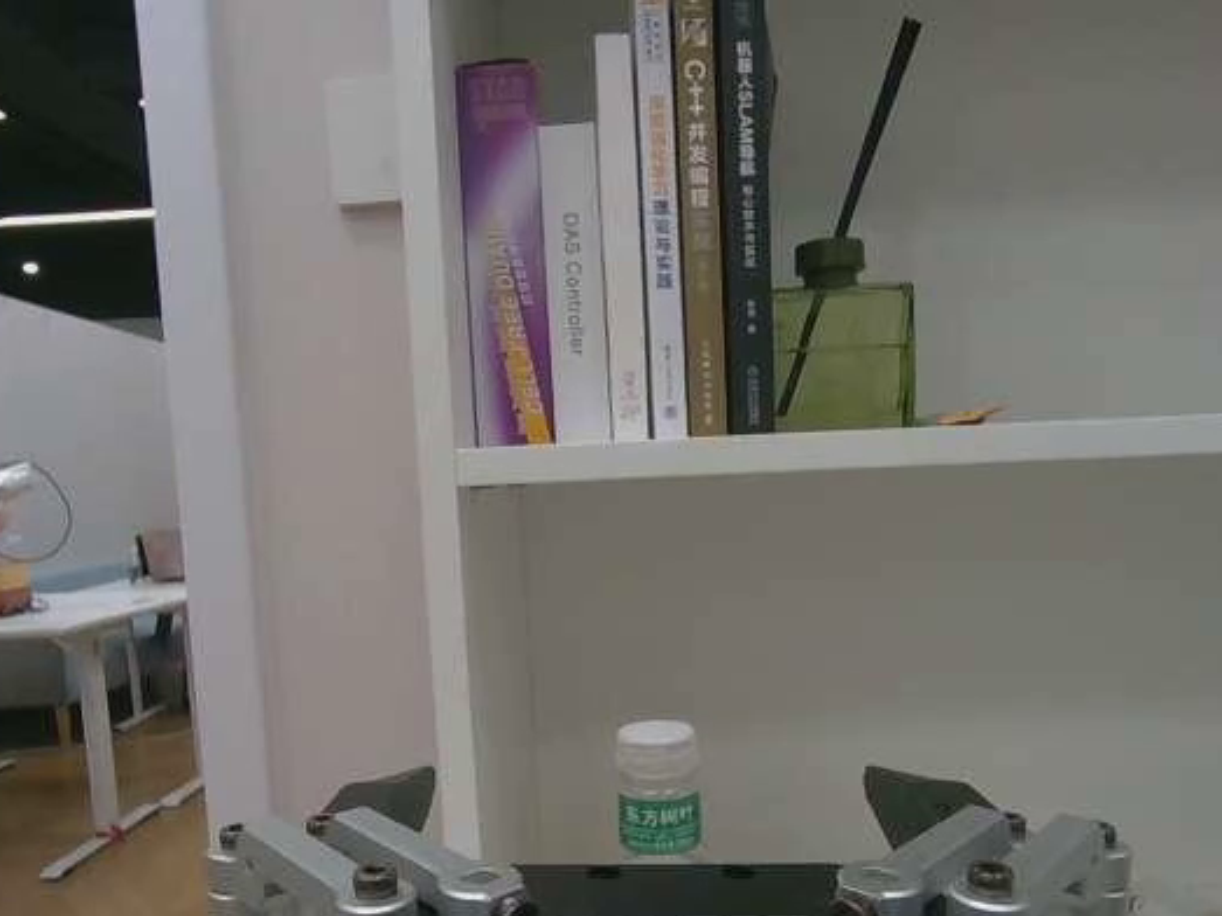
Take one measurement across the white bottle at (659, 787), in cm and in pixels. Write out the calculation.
Real size ≈ 3.8 cm
Endpoints: (621, 789), (698, 787)
Size in the image = sqrt((698 - 621)^2 + (789 - 787)^2) = 77 px
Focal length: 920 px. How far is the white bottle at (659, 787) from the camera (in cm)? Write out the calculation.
Distance = focal length * real size / size in the image = 920 * 3.8 / 77 = 45.4 cm
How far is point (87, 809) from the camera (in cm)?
303.4
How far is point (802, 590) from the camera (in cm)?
68.0
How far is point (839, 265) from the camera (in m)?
0.54
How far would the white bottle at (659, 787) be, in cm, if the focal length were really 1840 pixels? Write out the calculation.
Distance = focal length * real size / size in the image = 1840 * 3.8 / 77 = 90.8 cm
